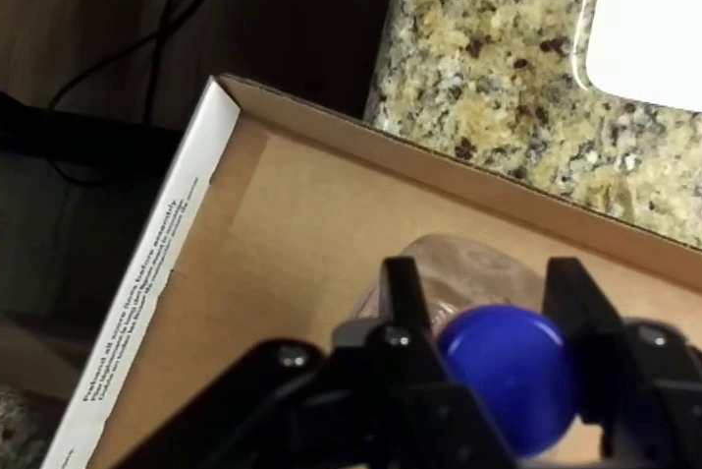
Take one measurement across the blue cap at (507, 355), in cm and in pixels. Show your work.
Real span ≈ 2.9 cm
Edge pixels: (469, 309), (567, 428)
Apparent span = √((567 − 469)² + (428 − 309)²) = 154 px
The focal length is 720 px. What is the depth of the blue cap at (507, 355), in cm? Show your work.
Distance = focal length × real span / apparent span = 720 × 2.9 / 154 = 13.6 cm
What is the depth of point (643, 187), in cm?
32.5
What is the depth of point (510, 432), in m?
0.136
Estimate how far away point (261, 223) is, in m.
0.330
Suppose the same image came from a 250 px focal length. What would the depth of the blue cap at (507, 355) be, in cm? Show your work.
Distance = focal length × real span / apparent span = 250 × 2.9 / 154 = 4.7 cm
